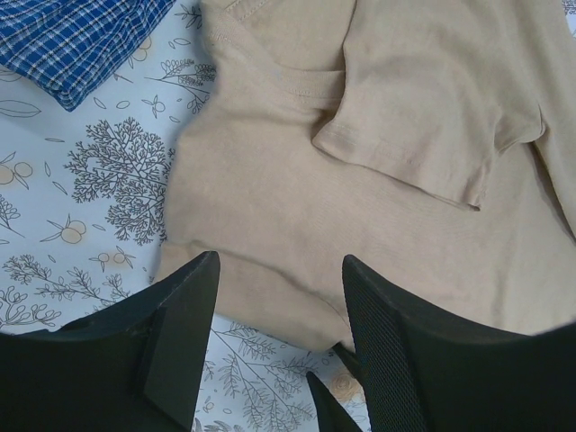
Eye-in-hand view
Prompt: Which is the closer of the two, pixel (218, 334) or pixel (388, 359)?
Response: pixel (388, 359)

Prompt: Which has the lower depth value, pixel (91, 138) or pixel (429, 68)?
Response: pixel (91, 138)

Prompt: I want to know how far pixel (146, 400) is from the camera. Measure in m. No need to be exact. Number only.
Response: 0.07

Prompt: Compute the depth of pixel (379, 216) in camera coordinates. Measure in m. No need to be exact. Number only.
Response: 0.28

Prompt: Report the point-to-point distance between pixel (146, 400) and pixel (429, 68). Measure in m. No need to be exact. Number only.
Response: 0.27

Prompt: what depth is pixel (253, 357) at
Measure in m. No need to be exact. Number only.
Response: 0.28

